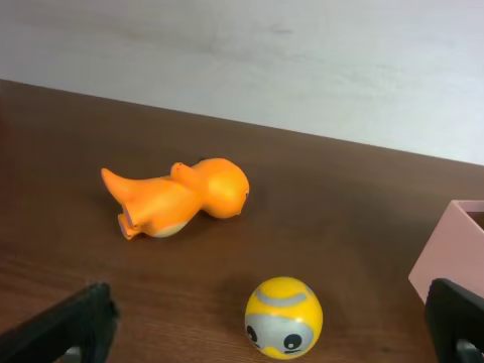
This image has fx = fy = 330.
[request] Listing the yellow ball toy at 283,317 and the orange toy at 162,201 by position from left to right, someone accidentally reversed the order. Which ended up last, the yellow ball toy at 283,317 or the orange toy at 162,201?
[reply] the orange toy
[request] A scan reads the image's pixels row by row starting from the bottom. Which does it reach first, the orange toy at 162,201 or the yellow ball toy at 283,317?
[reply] the yellow ball toy
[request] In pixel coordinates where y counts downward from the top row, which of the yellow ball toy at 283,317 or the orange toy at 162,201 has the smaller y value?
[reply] the orange toy
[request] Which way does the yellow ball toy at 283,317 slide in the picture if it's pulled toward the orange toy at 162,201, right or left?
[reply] left
